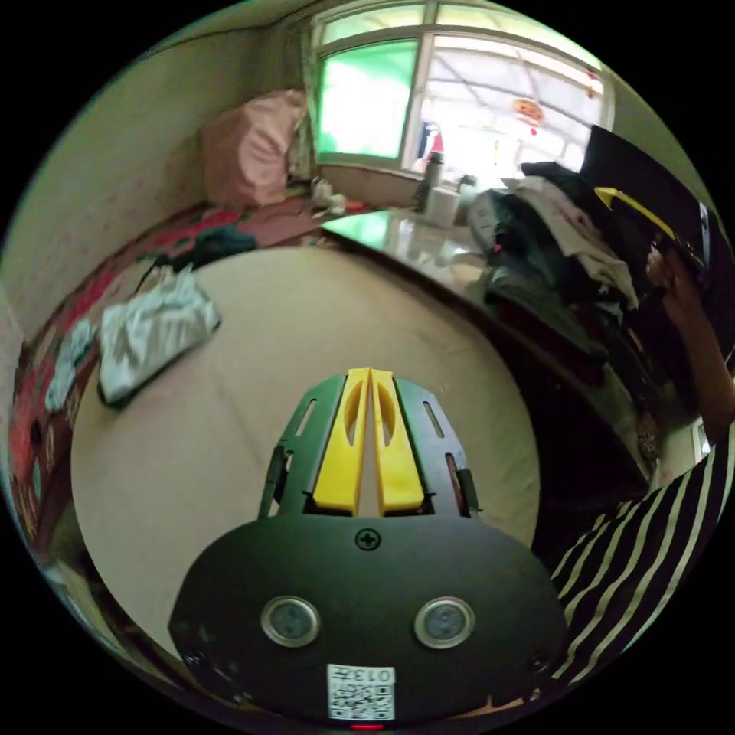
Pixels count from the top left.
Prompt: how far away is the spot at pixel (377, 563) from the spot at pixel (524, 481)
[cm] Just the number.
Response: 48.2

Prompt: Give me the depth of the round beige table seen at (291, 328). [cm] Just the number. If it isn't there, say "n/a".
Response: 48.7

